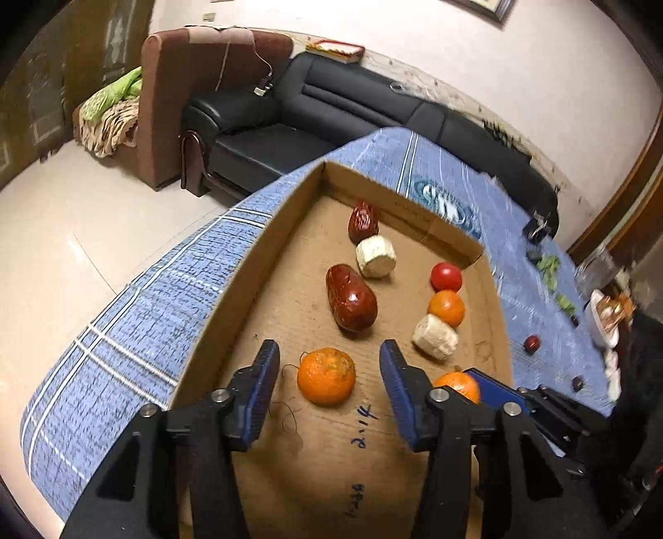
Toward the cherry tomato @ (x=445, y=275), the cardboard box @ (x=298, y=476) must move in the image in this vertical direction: up.
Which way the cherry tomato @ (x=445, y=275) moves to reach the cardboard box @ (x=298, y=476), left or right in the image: left.
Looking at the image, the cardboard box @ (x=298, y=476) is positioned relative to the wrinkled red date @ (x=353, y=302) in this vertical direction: down.
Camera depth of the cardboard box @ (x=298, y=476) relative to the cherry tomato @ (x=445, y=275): closer.
